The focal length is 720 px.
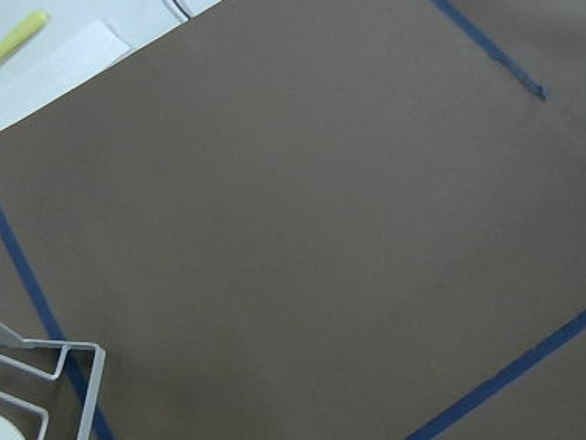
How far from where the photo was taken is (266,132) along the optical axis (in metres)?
0.580

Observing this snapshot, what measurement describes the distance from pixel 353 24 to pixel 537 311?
0.936 feet

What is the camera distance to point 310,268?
0.523 m

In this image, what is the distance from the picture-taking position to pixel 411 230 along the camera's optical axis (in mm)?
526

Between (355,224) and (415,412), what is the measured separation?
14.2 cm

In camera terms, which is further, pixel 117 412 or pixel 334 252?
pixel 334 252

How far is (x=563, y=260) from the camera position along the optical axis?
50.1 centimetres

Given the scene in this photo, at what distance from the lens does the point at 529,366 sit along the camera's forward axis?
473mm

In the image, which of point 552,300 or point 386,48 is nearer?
point 552,300

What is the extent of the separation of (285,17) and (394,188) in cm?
19.3

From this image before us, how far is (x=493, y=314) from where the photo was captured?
1.610 feet

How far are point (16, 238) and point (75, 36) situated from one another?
55.7 cm

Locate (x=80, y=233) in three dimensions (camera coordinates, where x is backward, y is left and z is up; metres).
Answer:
(-0.561, 0.166, -0.011)

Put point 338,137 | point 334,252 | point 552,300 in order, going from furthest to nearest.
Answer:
point 338,137, point 334,252, point 552,300

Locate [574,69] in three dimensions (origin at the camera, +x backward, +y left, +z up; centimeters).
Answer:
(-56.8, -21.9, 11.7)

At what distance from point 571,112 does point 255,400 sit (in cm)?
31.8

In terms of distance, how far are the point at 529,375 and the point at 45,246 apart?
366 mm

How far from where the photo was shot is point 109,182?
57.8 cm

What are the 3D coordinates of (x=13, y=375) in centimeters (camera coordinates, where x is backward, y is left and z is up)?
(-51.3, 20.0, -11.1)

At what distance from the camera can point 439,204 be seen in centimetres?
53.2

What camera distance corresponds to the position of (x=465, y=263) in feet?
1.670

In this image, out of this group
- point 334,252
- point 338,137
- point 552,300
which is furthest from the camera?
point 338,137

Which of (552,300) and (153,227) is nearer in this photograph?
(552,300)
